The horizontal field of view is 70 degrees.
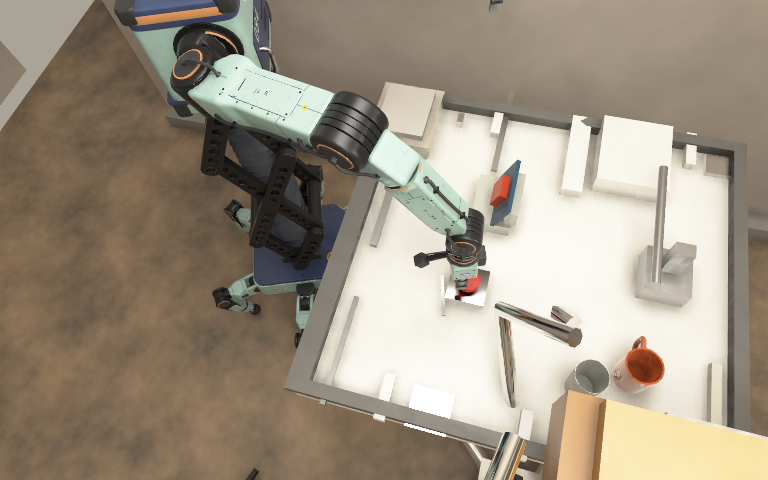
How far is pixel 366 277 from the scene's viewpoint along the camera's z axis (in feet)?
4.376

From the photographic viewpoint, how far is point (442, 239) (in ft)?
4.483

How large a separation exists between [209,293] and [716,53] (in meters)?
2.017

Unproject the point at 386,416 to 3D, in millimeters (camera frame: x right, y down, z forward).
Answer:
(5, 375, 1157)

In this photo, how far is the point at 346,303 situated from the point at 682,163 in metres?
0.942

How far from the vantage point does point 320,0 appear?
6.104 ft

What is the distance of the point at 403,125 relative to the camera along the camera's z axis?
1449 millimetres

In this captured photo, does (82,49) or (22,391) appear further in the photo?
(82,49)

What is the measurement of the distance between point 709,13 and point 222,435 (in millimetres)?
2102

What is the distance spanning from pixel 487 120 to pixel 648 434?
0.954m

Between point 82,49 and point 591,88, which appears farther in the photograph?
point 82,49

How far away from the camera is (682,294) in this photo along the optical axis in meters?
1.198

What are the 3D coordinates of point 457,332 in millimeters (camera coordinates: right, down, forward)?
(170, 213, 1256)

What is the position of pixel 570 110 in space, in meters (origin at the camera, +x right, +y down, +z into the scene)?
(0.683, -0.474, 1.994)

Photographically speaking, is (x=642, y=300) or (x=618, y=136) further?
(x=618, y=136)

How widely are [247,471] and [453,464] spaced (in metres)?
0.744

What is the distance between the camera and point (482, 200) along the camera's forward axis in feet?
4.473

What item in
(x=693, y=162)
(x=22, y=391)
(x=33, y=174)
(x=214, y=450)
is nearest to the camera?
(x=693, y=162)

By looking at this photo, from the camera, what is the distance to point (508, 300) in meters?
1.282

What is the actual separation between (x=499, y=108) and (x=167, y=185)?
1718 mm

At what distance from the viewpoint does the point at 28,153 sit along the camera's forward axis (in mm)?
2717

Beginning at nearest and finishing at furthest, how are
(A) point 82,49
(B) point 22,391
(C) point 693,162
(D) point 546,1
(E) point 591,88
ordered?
(C) point 693,162 < (D) point 546,1 < (E) point 591,88 < (B) point 22,391 < (A) point 82,49

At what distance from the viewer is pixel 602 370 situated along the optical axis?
43.63 inches
